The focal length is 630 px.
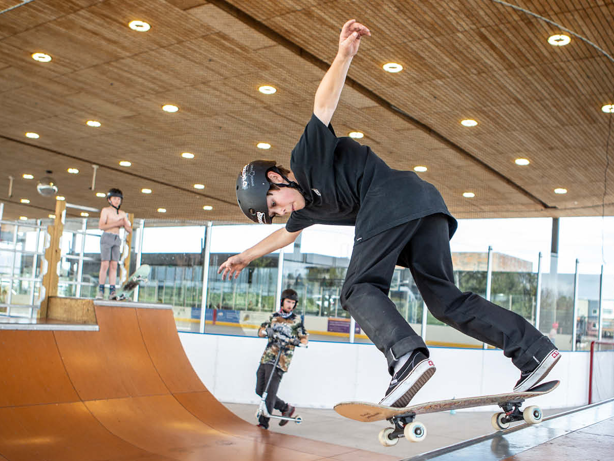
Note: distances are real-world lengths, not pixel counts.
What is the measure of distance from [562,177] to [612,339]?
10.7 feet

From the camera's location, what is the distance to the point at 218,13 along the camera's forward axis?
20.6 ft

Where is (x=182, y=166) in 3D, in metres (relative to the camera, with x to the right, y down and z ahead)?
(-2.52, -1.30, 13.21)

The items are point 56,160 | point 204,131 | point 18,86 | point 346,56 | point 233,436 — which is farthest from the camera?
point 56,160

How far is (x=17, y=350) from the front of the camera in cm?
537

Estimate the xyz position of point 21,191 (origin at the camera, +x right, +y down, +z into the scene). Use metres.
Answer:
(-7.25, -1.00, 16.80)

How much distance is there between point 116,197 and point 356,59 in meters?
3.91

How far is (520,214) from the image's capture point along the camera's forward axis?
15.1 metres

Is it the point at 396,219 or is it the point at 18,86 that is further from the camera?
the point at 18,86

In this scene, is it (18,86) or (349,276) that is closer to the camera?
(349,276)

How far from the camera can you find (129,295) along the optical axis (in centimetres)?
888

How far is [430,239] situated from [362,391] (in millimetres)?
7284

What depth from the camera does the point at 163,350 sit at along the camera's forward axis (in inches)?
278

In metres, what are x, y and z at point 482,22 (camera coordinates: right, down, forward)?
(1.67, -1.97, 5.92)

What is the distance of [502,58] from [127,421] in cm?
517

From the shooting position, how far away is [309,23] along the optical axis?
247 inches

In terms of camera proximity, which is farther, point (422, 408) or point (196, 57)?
point (196, 57)

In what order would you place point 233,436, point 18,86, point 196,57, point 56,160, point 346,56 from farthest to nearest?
point 56,160
point 18,86
point 196,57
point 233,436
point 346,56

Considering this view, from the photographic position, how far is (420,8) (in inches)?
227

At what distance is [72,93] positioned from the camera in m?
9.16

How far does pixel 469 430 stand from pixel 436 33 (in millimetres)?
4715

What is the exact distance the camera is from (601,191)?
31.5 ft

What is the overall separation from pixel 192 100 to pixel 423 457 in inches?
305
